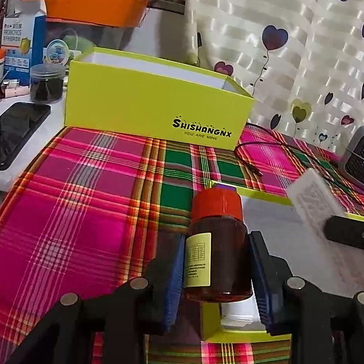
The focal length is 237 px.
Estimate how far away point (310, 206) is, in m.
0.18
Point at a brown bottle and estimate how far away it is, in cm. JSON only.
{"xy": [217, 248], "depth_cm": 10.4}
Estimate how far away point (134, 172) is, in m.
0.26
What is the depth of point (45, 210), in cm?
17.4
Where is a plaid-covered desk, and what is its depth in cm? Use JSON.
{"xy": [65, 214], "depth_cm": 18.2}
